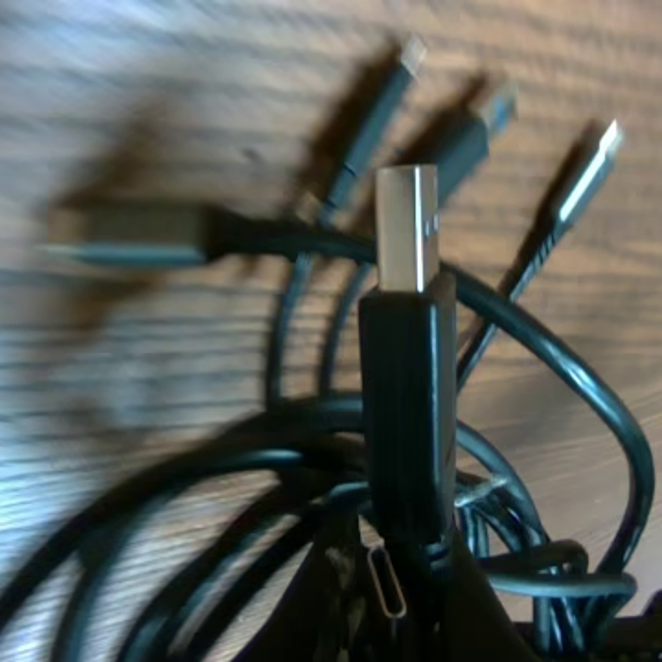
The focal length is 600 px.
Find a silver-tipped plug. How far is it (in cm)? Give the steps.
Position in the image: (407, 182)
Opposite edges: (407, 166), (407, 291)
Apparent size = 291 - 166 = 125 px
Real size ~ 1.6 cm
Depth = focal length * real size / apparent size = 600 * 1.6 / 125 = 7.7 cm
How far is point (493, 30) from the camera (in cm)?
13.1
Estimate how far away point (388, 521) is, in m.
0.083
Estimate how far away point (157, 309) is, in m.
0.120
